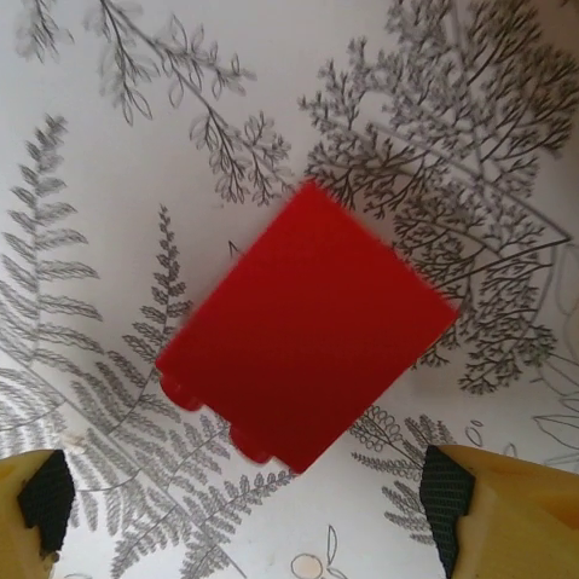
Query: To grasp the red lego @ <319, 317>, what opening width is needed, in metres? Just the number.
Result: 0.039
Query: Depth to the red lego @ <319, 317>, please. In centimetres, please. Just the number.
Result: 7.7
